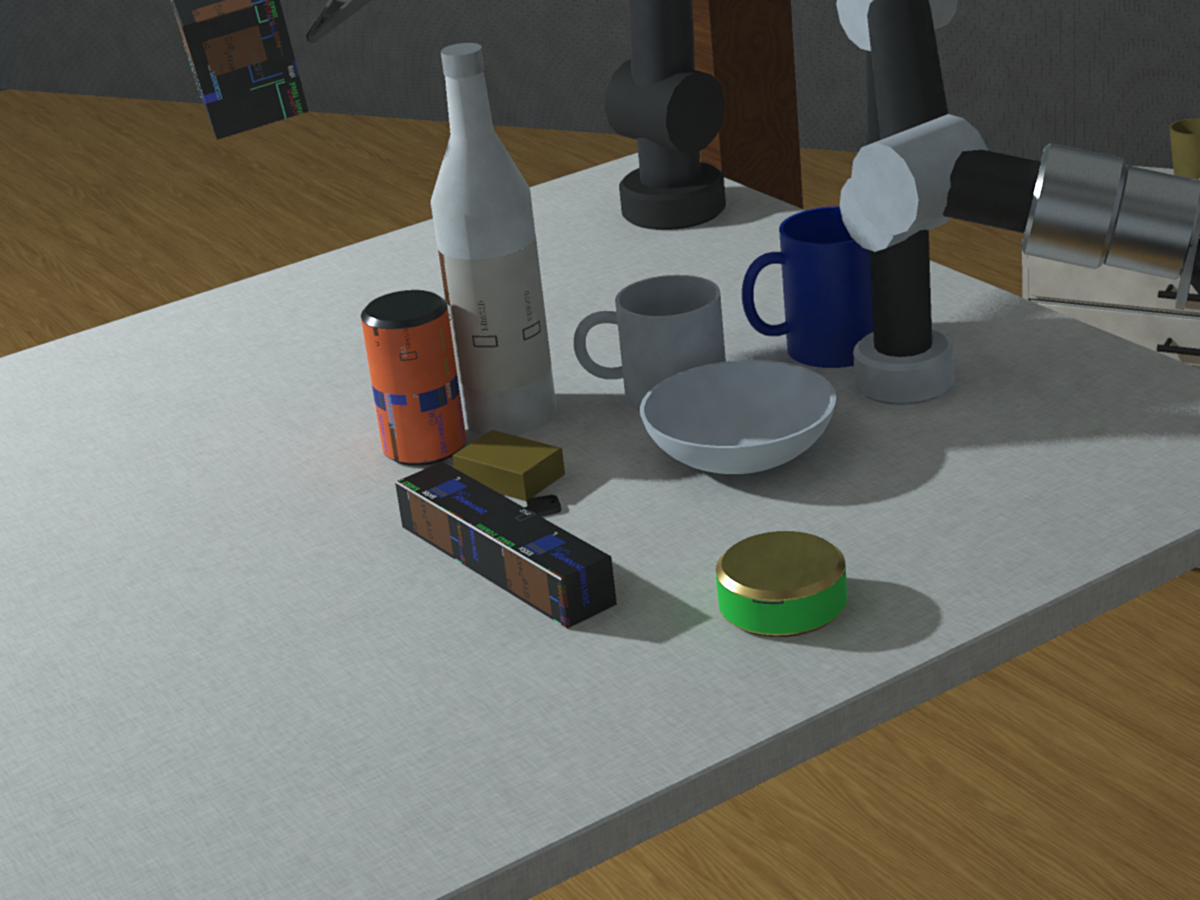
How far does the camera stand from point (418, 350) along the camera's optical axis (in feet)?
5.334

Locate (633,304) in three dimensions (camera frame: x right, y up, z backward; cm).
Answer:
(2.7, 11.6, -173.7)

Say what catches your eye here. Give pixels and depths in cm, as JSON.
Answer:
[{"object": "bottle", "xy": [490, 264], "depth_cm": 163.7}]

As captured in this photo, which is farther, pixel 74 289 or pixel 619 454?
pixel 74 289

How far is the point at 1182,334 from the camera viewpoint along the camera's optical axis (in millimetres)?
3108

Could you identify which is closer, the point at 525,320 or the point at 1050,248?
the point at 1050,248

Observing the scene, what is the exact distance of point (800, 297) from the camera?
1.737 metres

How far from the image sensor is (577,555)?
4.751 feet

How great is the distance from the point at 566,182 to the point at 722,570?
858mm

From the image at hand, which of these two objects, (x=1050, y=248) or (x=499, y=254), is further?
(x=499, y=254)

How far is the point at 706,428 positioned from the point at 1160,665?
145.2 cm

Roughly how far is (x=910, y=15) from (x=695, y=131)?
0.547 m

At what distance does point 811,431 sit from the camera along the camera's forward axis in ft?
5.162

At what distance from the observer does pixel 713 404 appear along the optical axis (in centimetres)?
168.0

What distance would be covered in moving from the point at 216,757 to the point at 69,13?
464.2cm

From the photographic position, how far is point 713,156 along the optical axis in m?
3.116

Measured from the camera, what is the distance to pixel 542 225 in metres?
2.097

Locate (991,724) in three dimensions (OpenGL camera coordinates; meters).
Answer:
(0.510, -0.358, -2.838)
